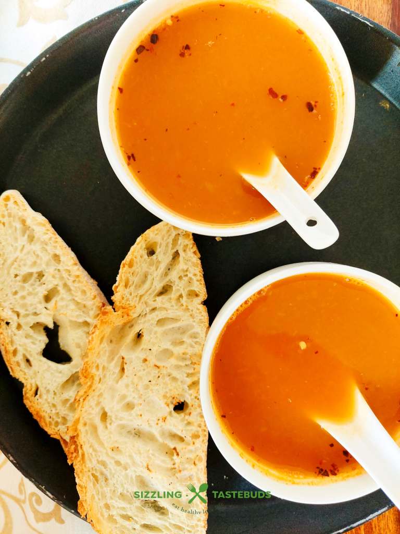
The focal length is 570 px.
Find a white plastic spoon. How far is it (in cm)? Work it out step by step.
Position in the image: (295, 206)
Opposite edges: (242, 173), (332, 243)
Apparent size = sqrt((332 - 242)^2 + (243 - 173)^2) = 114 px
Physical size ≈ 5.6 cm
Depth = focal length * physical size / apparent size = 570 * 5.6 / 114 = 28.0 cm
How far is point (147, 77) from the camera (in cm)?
28.5
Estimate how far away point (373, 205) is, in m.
0.34
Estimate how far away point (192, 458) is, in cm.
34.0
